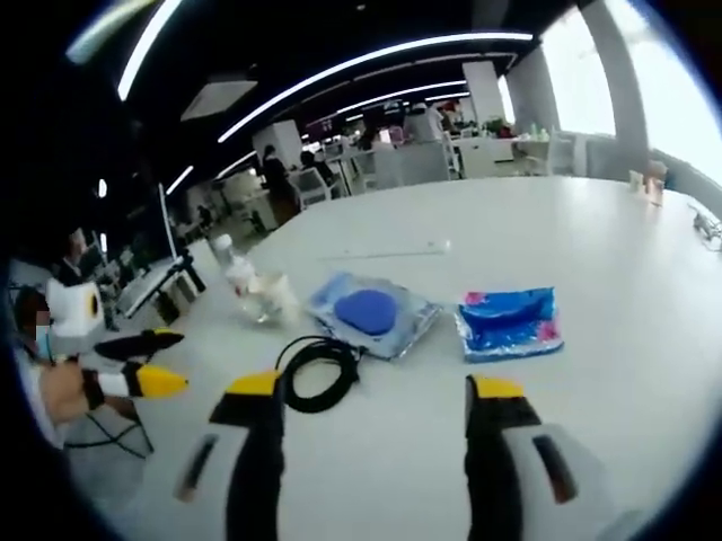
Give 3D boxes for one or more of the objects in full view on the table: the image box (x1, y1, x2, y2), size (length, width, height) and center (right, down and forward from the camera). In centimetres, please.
1. blue plastic packet: [455, 287, 563, 363]; [13.2, 9.6, 3.8]; [17.7, 5.4, 23.9] cm

